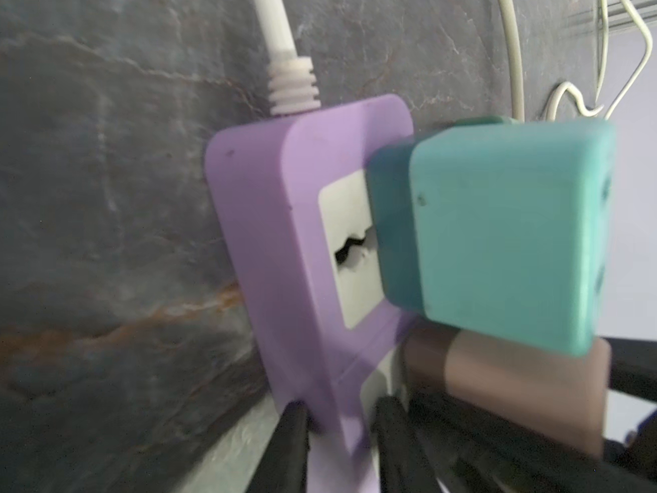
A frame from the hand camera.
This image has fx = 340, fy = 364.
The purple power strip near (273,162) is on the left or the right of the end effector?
left
